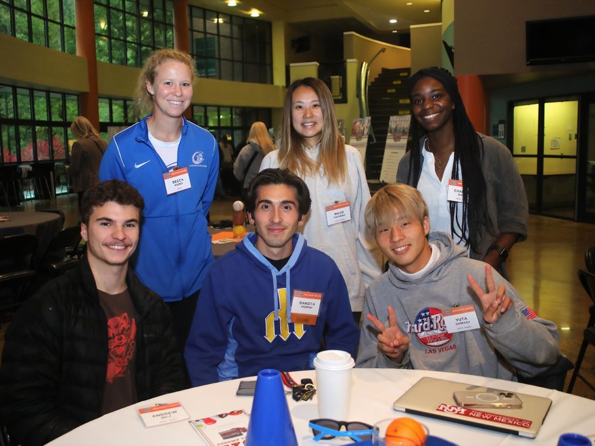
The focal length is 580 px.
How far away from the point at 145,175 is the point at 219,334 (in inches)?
29.2

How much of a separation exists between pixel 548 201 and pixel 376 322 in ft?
35.5

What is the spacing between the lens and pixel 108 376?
6.16ft

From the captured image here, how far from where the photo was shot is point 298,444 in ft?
4.24

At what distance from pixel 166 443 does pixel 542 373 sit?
1.18m

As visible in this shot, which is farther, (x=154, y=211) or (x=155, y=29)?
(x=155, y=29)

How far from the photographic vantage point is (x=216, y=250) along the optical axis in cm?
377

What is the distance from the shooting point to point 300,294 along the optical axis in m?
2.09

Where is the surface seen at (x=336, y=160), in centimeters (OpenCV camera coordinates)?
(18, -28, 266)

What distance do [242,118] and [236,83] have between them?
1.89 metres

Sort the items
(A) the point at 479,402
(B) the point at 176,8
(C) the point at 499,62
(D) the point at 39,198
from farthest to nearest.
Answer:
(B) the point at 176,8, (D) the point at 39,198, (C) the point at 499,62, (A) the point at 479,402

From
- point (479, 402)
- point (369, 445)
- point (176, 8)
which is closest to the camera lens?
point (369, 445)

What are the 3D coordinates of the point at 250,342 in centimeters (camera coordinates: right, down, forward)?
(-17, 44, 211)

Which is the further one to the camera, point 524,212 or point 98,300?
point 524,212

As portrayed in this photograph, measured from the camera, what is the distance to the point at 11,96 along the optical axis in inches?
539

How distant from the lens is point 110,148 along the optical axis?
2366 millimetres

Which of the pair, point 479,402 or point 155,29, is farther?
point 155,29

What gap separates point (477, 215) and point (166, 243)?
133 centimetres

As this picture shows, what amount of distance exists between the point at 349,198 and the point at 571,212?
948 centimetres

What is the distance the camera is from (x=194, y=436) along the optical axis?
1.34m

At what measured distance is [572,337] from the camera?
14.5ft

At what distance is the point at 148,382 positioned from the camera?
1917 millimetres

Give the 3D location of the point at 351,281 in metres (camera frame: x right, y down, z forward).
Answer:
(0.25, 0.27, 2.68)
